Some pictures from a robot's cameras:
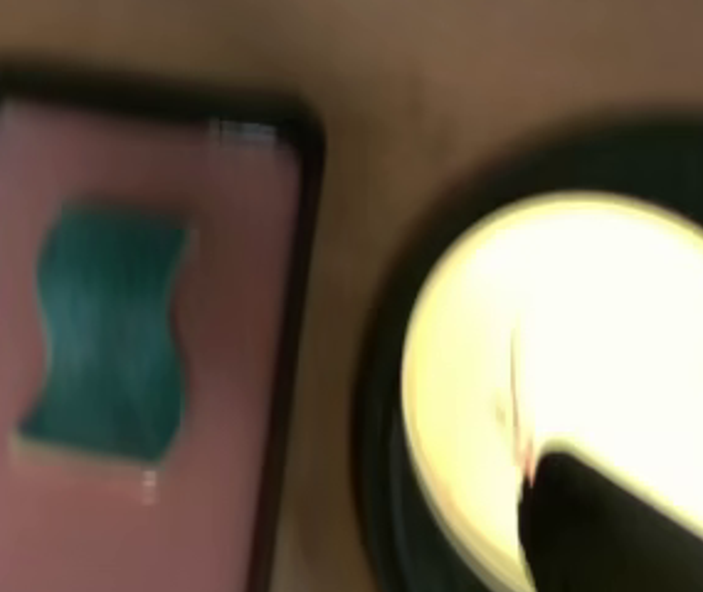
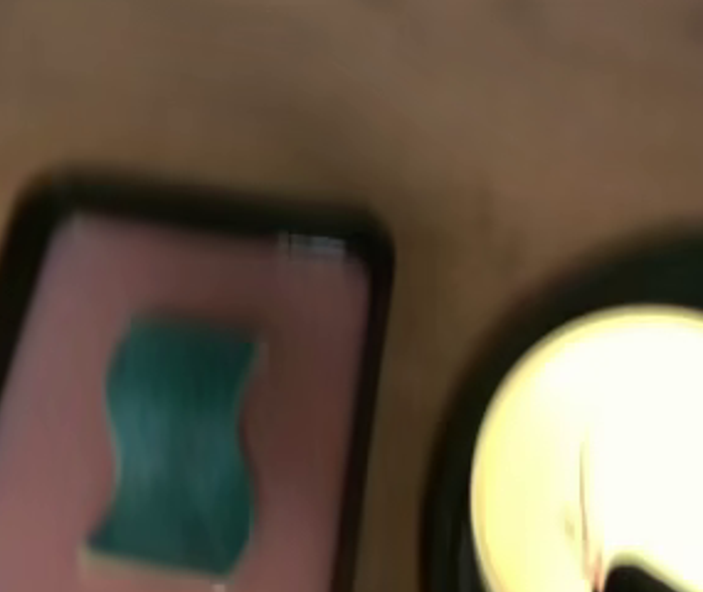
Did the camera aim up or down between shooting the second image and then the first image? Down.
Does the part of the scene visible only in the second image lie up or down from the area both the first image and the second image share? Up.
